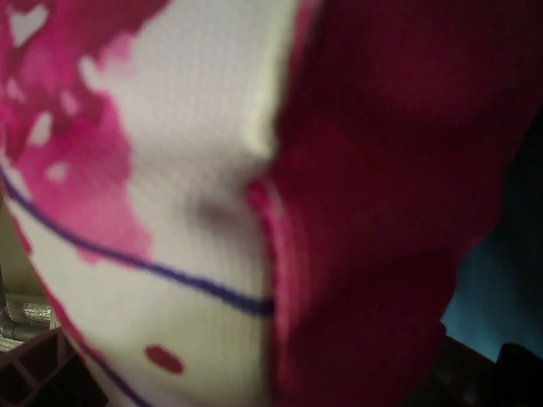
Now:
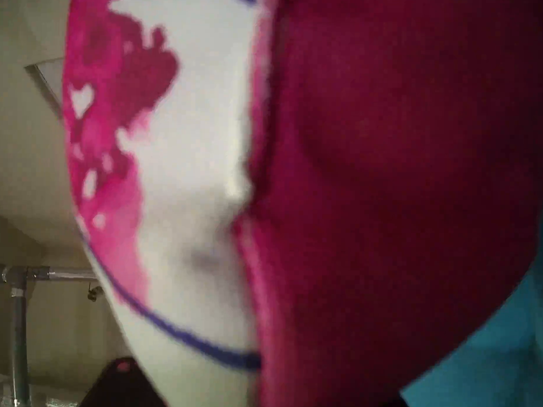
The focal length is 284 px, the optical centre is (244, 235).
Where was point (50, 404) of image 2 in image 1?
[28, 309]
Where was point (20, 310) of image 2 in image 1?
out of view
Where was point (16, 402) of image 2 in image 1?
out of view
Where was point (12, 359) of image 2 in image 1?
out of view
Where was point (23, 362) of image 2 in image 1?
out of view
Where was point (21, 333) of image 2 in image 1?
out of view
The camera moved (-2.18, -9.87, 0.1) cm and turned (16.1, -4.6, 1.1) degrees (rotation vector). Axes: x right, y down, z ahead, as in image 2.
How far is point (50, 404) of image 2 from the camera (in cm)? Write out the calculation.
Same point in image 1: (28, 309)
Lens distortion: too large to triangulate
Depth ≈ 143.5 cm
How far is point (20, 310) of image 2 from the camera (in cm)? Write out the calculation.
Same point in image 1: out of view, so can't triangulate
Depth ≈ 152.5 cm
